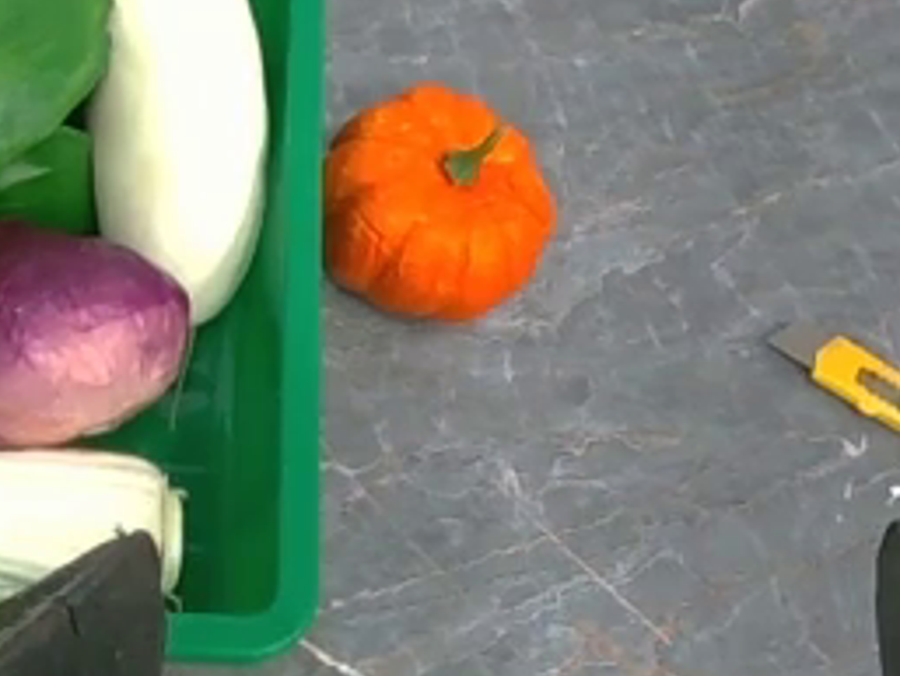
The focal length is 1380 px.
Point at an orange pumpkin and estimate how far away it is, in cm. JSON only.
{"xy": [432, 201], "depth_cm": 44.2}
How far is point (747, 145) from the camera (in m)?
0.574
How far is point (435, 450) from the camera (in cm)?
46.8
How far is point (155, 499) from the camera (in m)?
0.377
